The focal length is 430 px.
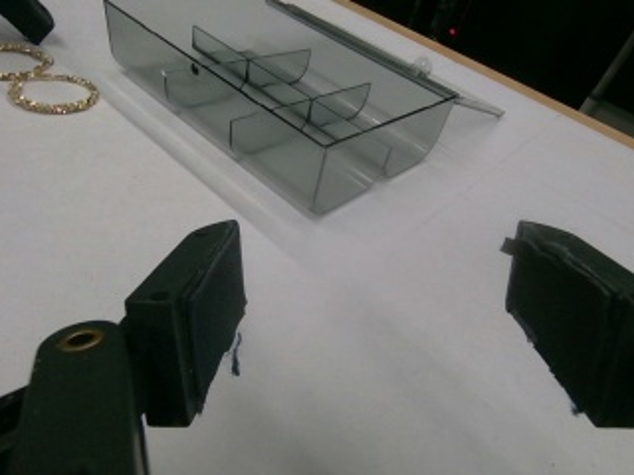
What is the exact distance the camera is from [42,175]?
205 millimetres

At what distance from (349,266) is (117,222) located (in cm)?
10.4

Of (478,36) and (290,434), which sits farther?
(478,36)

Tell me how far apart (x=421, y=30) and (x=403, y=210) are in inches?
71.40

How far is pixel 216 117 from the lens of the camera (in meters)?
0.231

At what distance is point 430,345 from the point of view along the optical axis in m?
0.174

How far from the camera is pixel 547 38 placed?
1.442 metres

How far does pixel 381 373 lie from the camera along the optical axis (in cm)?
16.0

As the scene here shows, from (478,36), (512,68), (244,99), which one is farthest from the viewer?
(478,36)

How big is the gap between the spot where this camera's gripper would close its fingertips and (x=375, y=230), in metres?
0.110

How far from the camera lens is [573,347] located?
0.078 m

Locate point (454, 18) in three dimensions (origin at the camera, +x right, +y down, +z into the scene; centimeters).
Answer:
(61.6, -97.8, 188.1)

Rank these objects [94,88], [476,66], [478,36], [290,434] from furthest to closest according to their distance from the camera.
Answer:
[478,36]
[476,66]
[94,88]
[290,434]

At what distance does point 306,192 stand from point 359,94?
11.8 centimetres

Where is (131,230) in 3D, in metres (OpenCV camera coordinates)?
(-0.080, -0.003, 0.190)

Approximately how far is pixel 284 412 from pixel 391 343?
52 mm

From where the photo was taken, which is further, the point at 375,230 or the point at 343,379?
the point at 375,230

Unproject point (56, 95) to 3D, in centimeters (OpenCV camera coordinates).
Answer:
(-15.0, -8.2, 25.5)

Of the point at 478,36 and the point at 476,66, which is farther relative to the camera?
the point at 478,36

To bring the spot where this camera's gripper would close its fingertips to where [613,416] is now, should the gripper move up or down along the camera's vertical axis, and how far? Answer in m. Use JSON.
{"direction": "down", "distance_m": 0.023}

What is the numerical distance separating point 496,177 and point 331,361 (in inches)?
7.57

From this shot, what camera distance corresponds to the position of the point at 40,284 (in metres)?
0.162

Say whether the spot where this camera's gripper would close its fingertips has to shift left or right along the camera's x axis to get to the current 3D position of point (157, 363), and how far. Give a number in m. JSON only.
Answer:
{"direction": "left", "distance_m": 0.041}

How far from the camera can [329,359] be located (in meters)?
0.161

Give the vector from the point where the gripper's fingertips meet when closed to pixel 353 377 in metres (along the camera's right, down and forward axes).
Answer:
(-0.002, 0.043, 0.045)

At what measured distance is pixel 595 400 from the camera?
0.239ft
